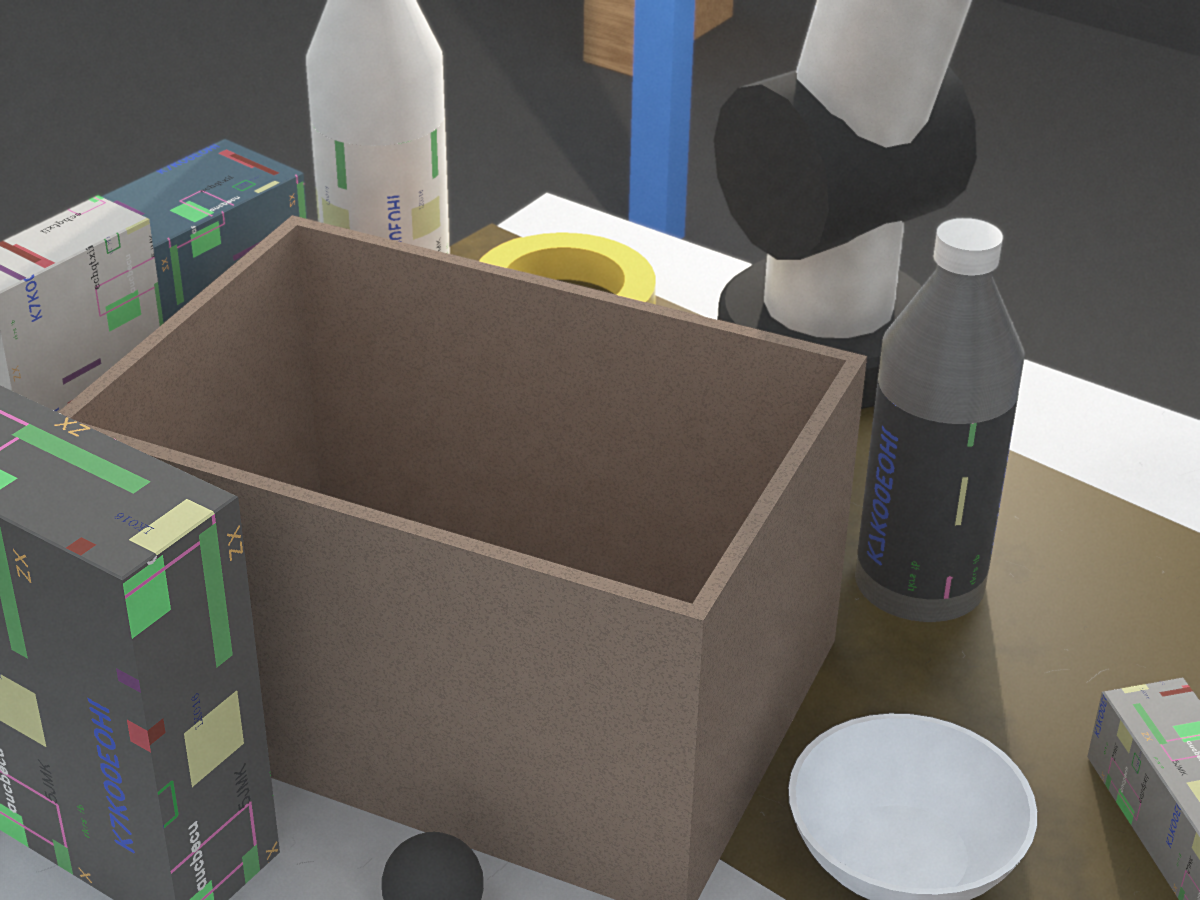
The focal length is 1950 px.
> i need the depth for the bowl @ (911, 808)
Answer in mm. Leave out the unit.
882
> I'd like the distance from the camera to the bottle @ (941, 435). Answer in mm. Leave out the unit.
925
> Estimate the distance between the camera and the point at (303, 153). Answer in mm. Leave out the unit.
2965
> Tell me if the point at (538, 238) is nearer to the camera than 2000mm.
yes
